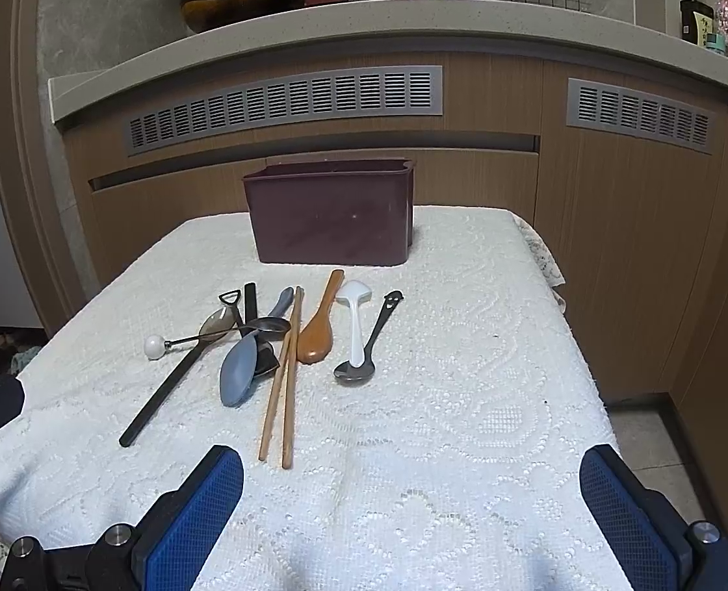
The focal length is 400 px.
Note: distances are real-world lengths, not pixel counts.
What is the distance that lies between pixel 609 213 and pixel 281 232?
20.48 inches

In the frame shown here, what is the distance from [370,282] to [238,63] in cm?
45.5

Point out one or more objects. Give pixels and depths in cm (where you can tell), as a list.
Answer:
- white lace cloth (466, 408)
- black-handled spoon (166, 389): 27.7 cm
- dark maroon utensil box (330, 215): 41.9 cm
- metal spoon (367, 347): 31.0 cm
- brown wooden spoon (320, 324): 33.7 cm
- grey-blue spoon (237, 371): 27.0 cm

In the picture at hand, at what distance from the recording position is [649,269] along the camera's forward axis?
0.599 metres

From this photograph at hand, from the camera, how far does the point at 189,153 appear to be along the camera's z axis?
0.646 m

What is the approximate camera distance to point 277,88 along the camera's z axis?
0.573m

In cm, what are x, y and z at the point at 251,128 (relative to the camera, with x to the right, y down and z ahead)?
(-19.2, -28.0, 61.1)

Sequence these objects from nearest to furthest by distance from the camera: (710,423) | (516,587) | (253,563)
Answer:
(516,587)
(253,563)
(710,423)

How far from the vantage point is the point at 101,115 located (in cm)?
62.6

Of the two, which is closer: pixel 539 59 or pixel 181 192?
pixel 539 59

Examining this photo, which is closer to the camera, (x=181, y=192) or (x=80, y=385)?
(x=80, y=385)

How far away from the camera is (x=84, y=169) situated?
68.8 centimetres

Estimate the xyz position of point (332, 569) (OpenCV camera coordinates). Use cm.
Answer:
(-1.9, 12.8, 15.7)

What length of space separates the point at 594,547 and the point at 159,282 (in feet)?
1.662

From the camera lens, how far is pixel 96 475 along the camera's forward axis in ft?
0.678

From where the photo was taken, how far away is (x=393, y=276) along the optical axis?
0.414 metres

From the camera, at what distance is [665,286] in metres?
0.606

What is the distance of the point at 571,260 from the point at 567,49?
36.2 cm
